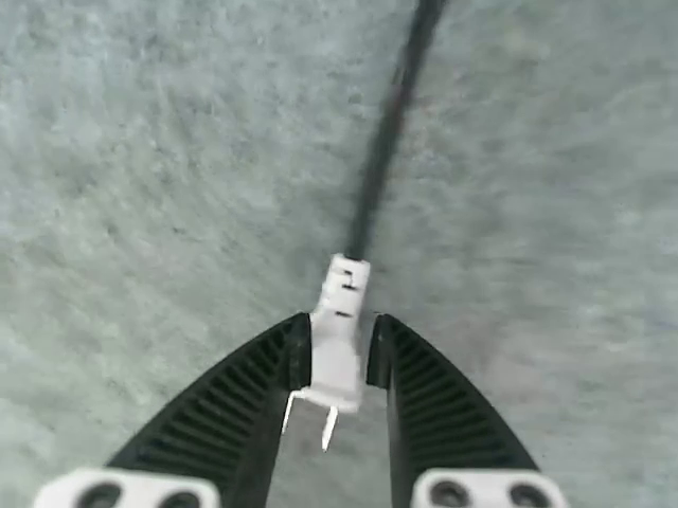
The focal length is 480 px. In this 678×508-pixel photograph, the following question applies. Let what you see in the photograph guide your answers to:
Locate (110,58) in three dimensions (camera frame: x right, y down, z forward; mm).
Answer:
(-55, -45, 110)

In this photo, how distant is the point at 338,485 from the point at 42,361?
3.74 inches

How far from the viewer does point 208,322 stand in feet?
0.433

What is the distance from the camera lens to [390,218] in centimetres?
12.4

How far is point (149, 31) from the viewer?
0.108 metres

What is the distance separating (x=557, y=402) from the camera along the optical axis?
0.468ft

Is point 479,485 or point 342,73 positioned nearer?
point 479,485

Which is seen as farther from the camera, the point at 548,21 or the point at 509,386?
the point at 509,386

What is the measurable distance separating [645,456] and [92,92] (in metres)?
0.188

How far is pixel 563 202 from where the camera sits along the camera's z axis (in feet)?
0.406

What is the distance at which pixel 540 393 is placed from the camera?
14.1 cm

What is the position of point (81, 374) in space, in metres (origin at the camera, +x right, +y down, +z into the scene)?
(-0.076, 0.034, 0.136)

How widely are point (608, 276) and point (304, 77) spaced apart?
0.313 feet

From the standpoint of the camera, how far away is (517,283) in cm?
13.0

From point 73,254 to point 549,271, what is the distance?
4.96 inches

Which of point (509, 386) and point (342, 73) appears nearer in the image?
point (342, 73)

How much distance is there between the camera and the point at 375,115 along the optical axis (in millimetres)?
116
